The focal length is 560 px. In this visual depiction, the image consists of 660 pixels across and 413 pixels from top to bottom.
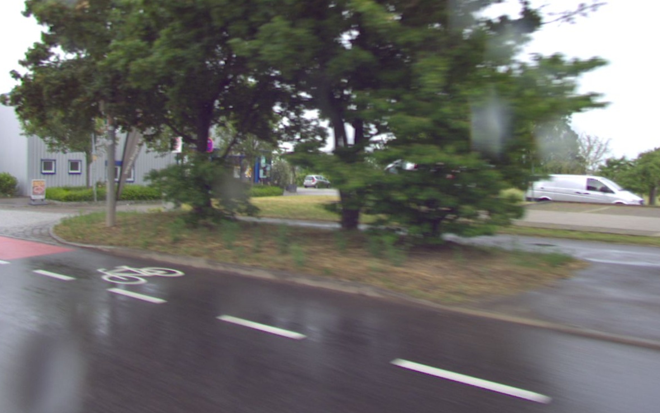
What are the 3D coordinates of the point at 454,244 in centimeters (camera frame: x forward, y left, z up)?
(845, -183, -53)

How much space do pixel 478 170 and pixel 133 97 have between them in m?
7.84

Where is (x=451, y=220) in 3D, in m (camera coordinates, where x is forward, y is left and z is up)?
(8.03, -1.71, -0.18)

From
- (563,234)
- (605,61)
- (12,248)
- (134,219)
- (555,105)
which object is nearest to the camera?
(555,105)

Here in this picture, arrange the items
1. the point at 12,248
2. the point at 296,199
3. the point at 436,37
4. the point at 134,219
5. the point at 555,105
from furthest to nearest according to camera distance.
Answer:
1. the point at 296,199
2. the point at 134,219
3. the point at 12,248
4. the point at 436,37
5. the point at 555,105

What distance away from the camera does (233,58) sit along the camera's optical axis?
1125cm

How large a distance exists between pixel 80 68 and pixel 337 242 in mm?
6733

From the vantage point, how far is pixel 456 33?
25.2 ft

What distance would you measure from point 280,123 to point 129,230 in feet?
14.8

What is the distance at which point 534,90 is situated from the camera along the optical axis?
6.78m

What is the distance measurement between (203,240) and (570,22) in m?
6.92

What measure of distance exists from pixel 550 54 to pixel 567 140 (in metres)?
1.34

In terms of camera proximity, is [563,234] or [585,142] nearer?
[585,142]

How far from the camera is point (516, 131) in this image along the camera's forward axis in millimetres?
7587

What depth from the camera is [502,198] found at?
765 centimetres

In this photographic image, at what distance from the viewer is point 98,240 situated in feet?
33.1

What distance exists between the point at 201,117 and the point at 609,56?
385 inches

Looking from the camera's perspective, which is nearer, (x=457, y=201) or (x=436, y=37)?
(x=436, y=37)

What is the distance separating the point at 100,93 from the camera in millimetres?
11076

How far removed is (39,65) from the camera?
11.7m

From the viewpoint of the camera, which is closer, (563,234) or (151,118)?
(563,234)

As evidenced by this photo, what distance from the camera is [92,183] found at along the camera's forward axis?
32.7m

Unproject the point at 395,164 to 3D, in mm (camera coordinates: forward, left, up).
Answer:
(7567, -882, 552)
